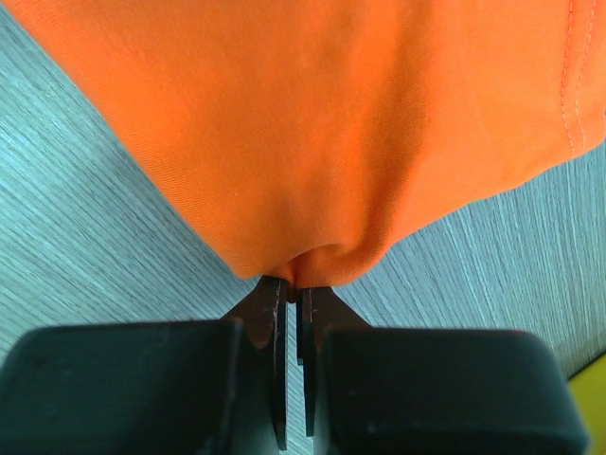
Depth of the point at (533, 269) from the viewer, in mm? roughly 218mm
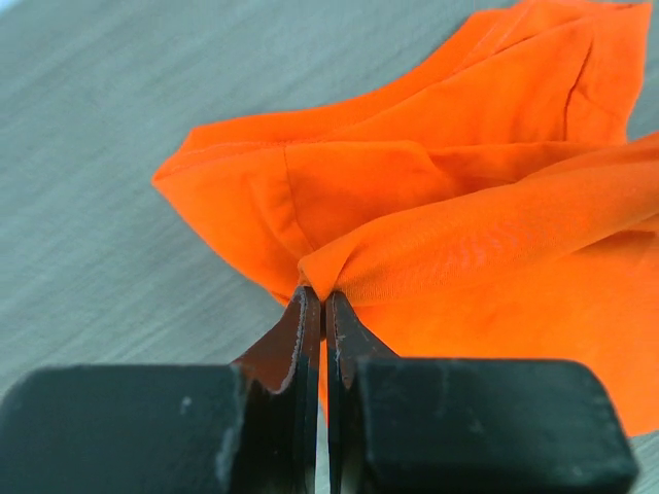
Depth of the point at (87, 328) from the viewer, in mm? roughly 233mm
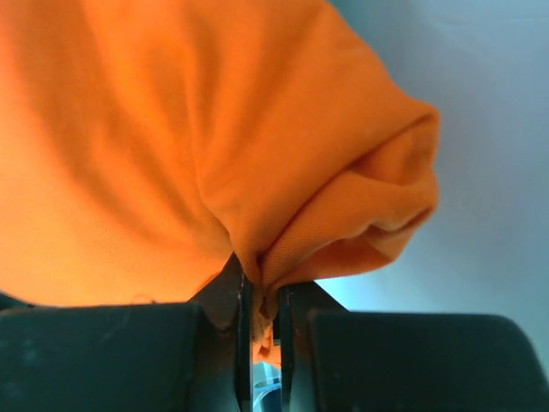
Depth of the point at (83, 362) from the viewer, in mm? roughly 31mm
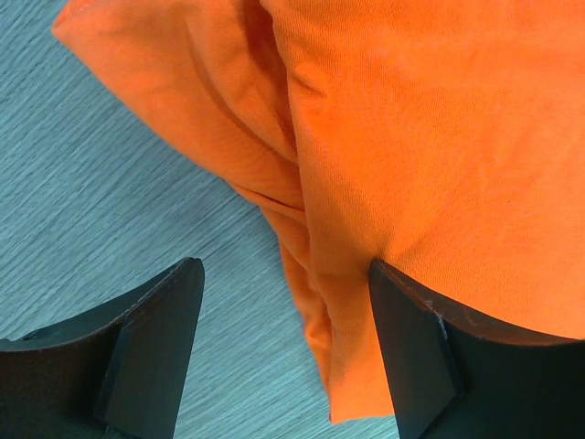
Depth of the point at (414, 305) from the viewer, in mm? roughly 95mm
